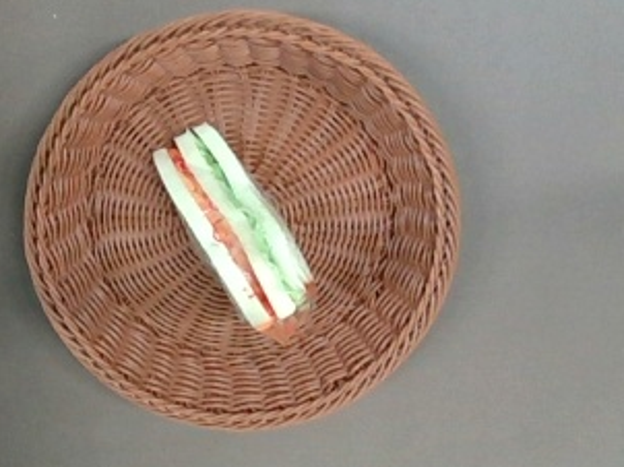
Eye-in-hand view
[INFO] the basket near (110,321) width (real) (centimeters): 29.2
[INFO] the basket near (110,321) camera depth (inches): 23.2
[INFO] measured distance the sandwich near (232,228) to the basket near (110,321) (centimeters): 14.1
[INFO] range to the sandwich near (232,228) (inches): 19.7
